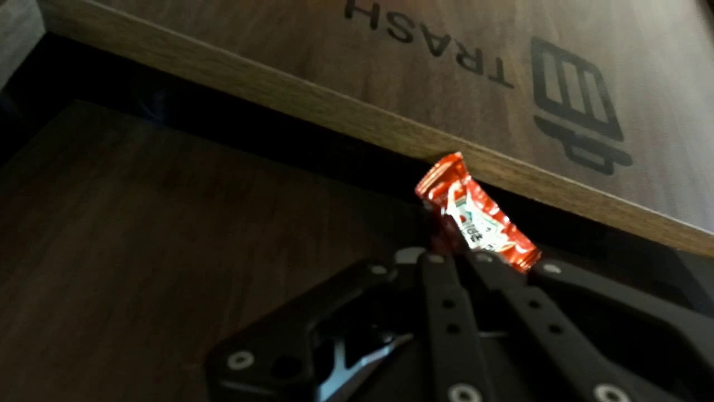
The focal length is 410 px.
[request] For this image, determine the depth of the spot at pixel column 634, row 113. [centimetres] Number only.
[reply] 22.1
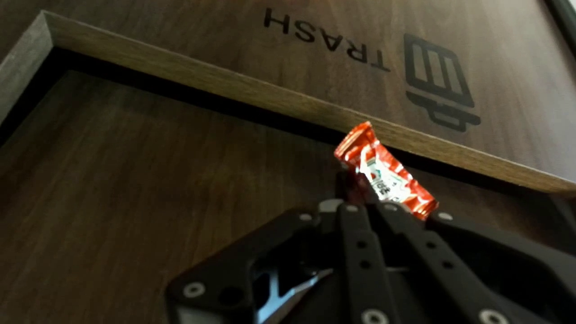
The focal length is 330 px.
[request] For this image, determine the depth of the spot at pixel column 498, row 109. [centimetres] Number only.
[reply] 23.4
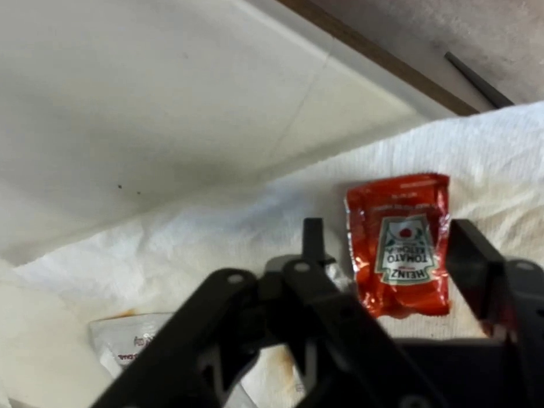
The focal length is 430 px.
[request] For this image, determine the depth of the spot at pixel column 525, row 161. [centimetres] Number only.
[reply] 15.0
